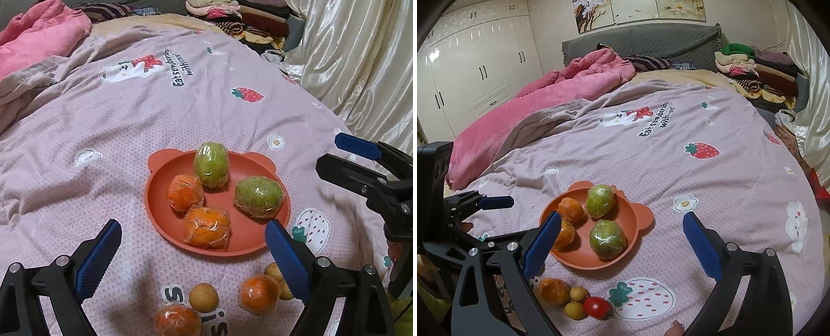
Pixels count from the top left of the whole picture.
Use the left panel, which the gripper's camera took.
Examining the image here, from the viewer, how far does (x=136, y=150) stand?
224 mm

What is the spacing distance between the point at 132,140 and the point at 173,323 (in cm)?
20.8

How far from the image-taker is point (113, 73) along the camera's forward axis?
33.7 centimetres

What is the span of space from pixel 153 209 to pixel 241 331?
148 mm

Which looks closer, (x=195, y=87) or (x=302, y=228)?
(x=302, y=228)

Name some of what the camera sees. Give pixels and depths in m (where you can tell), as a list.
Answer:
- cream curtain [362, 51]
- orange bear-eared plate [157, 212]: 0.176 m
- pink-purple printed bedspread [99, 112]: 0.243 m

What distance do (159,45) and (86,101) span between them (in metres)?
0.38

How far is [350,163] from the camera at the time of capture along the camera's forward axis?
98mm

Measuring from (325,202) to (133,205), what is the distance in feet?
0.85

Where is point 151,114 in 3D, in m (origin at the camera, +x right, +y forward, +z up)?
(-0.081, 0.267, 0.080)

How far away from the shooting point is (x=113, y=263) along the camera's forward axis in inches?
5.46

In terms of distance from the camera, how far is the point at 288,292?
0.15 m

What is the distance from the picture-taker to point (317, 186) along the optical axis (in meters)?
0.25

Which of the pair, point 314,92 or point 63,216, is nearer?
point 63,216

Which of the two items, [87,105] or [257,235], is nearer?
[257,235]

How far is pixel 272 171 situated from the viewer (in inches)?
9.13

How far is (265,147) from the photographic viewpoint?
277 mm

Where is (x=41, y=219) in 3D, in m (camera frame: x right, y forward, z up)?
(-0.177, 0.143, -0.056)
